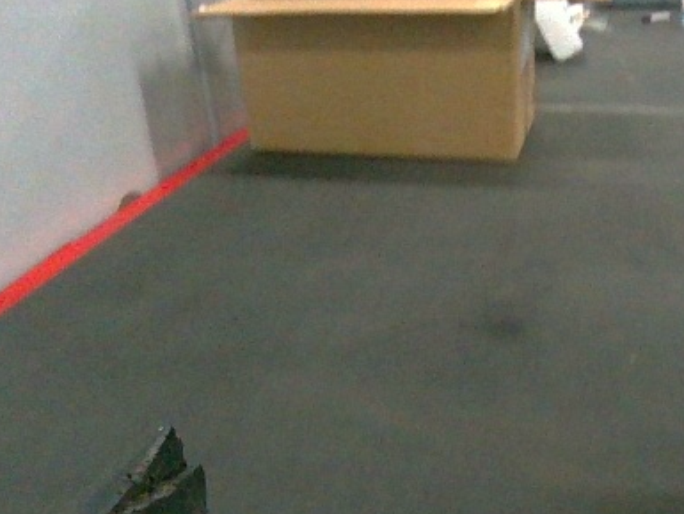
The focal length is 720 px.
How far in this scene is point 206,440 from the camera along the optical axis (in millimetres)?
577

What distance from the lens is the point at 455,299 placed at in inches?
29.17

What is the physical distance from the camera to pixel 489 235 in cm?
88.3

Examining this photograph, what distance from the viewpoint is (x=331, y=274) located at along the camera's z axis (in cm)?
82.3

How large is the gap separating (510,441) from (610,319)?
0.21 metres

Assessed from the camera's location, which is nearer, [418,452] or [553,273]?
[418,452]

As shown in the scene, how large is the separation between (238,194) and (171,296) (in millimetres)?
304

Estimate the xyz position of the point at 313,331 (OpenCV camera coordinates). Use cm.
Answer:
(-2.6, 7.4, 71.3)

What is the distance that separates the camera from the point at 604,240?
83.9 centimetres

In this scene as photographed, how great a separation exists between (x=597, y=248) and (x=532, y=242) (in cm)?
7.8

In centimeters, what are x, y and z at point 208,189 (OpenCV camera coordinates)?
(-19.6, -10.0, 112.1)

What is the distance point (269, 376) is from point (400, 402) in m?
0.13

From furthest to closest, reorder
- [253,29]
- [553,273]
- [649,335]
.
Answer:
[253,29]
[553,273]
[649,335]

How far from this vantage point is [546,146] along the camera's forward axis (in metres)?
1.19

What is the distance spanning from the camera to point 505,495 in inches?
18.86

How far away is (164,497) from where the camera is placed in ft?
0.29

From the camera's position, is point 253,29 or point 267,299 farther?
point 253,29

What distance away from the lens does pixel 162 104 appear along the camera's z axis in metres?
1.18

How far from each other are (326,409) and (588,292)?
1.032 feet

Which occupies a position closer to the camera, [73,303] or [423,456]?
[423,456]

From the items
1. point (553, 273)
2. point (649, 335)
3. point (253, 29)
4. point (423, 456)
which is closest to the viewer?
point (423, 456)

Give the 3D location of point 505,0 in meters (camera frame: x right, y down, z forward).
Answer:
(0.220, -0.344, 0.962)

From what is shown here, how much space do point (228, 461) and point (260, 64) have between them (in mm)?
776
